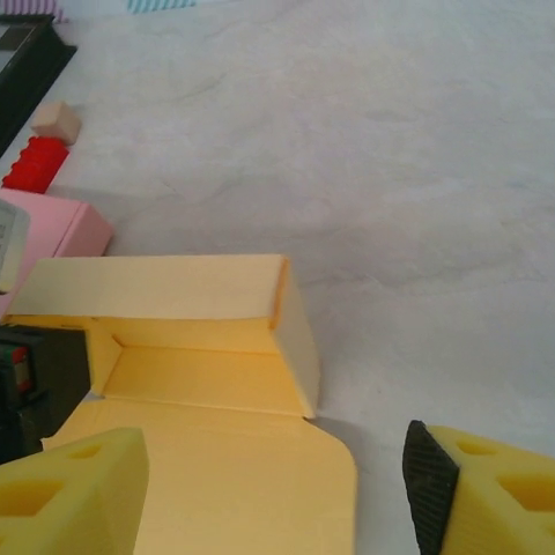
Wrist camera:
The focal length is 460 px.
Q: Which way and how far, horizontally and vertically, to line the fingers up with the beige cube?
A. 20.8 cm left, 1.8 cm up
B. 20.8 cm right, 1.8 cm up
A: A
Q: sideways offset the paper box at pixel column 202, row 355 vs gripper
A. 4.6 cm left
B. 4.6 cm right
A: A
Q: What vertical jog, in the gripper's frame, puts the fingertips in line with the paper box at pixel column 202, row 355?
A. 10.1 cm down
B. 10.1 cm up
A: A
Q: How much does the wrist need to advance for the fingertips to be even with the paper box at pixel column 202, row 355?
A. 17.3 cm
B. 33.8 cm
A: A
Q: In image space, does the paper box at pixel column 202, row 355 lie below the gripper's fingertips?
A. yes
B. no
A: B
